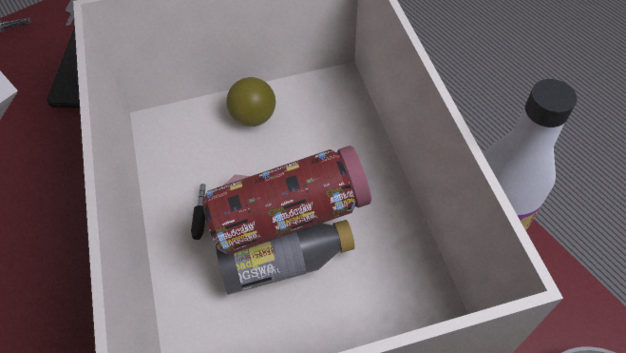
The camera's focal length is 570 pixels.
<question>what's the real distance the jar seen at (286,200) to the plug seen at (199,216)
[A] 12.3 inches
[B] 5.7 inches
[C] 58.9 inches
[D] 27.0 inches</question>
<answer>B</answer>
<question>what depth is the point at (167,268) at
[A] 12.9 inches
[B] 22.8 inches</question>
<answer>B</answer>
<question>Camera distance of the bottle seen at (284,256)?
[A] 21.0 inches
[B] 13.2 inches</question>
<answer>A</answer>
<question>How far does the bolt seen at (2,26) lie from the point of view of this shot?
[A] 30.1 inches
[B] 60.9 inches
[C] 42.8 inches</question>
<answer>A</answer>
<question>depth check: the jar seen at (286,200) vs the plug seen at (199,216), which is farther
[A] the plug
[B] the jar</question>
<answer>A</answer>
